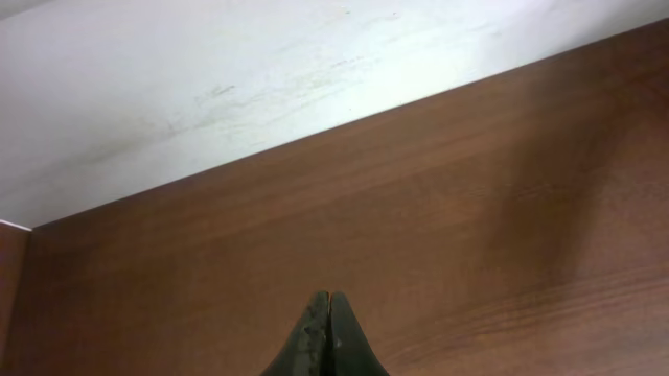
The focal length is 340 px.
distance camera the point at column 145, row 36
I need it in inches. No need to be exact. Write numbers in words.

Seventeen inches.

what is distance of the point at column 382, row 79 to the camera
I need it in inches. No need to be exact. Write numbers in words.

Twenty-three inches.

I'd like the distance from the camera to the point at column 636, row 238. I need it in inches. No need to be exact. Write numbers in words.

Nineteen inches.

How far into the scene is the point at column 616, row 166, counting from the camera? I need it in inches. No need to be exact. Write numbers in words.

Twenty-one inches.

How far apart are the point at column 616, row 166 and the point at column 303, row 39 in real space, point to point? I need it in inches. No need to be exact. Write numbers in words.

Twenty inches.

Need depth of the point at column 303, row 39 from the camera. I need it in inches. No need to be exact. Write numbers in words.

Nineteen inches.

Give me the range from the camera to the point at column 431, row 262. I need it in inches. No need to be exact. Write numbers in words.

Twenty inches.

